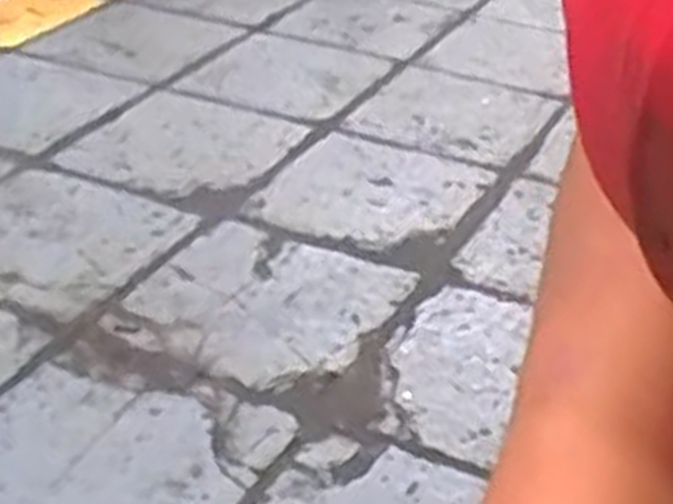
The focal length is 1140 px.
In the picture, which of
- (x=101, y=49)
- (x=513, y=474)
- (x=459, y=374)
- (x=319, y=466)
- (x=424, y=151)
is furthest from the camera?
(x=101, y=49)

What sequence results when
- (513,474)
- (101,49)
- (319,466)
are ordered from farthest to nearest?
(101,49)
(319,466)
(513,474)

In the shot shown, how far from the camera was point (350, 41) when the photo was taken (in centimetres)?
103.4

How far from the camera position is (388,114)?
902 mm

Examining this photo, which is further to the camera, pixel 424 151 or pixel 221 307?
pixel 424 151

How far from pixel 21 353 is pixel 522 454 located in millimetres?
409

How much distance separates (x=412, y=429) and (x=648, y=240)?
1.324 feet

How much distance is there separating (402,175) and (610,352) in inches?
20.39

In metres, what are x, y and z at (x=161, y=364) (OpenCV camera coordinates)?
(-0.094, 0.061, 0.636)

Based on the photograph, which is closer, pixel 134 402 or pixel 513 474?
pixel 513 474

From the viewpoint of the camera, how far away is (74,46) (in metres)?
1.014

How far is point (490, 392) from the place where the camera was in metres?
0.621

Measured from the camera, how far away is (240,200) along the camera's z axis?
789mm

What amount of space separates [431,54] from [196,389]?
497 mm

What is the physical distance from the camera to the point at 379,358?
642 mm

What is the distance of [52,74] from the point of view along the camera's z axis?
96.1 centimetres

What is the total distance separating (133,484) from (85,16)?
0.616 m

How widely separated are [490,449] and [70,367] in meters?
0.230

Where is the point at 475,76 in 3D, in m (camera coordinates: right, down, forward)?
(0.120, -0.152, 0.977)

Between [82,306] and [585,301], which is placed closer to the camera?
[585,301]

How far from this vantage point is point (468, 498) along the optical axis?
555 millimetres

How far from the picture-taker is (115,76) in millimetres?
950

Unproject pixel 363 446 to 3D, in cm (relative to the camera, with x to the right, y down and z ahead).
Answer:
(1.4, 9.9, 58.7)
